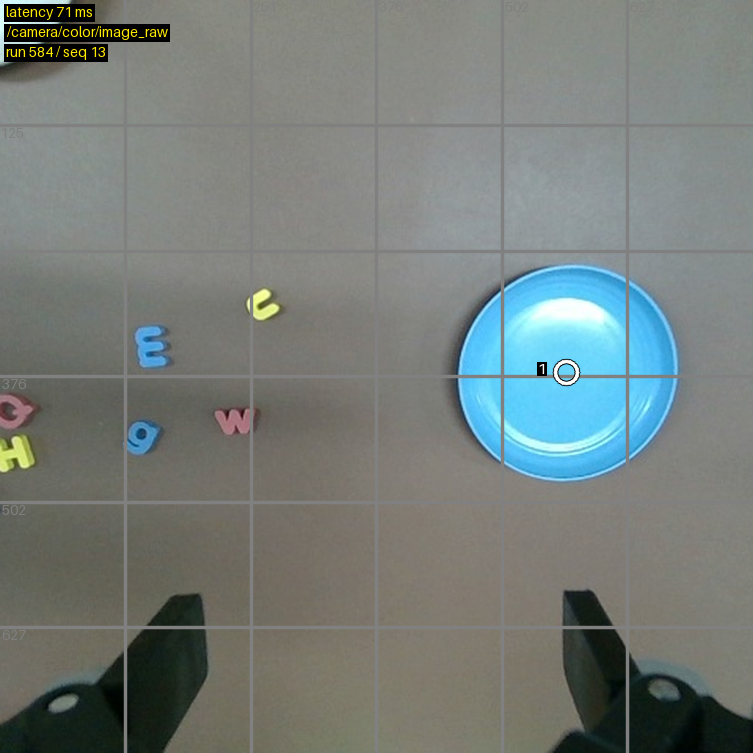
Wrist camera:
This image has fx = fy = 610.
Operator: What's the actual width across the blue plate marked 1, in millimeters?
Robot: 198 millimetres
